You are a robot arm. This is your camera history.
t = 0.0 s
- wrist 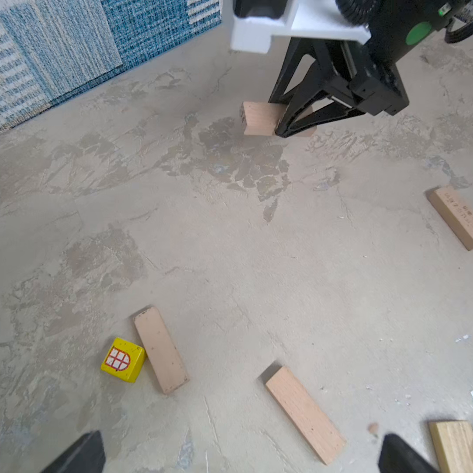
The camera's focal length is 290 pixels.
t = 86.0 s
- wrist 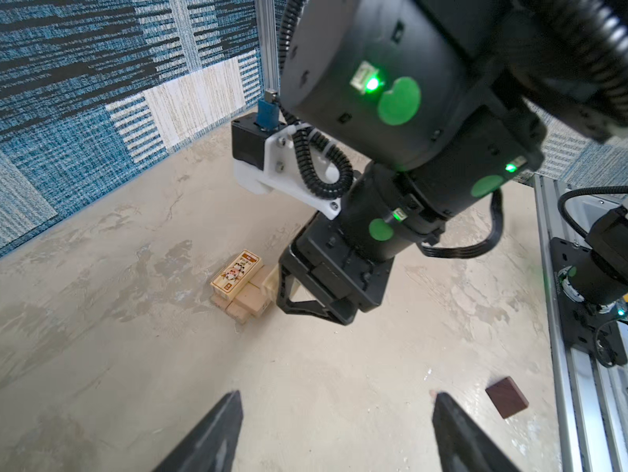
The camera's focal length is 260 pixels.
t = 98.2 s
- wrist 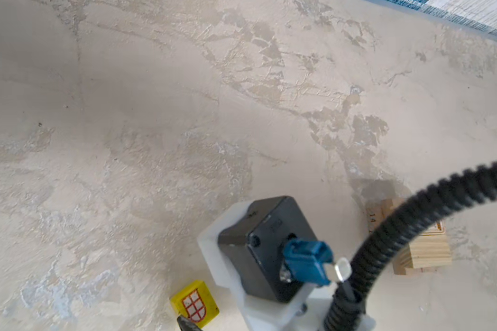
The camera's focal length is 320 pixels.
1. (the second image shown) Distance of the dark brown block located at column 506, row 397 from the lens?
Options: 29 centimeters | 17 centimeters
29 centimeters
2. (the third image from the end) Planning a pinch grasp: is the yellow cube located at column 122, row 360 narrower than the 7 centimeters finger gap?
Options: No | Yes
Yes
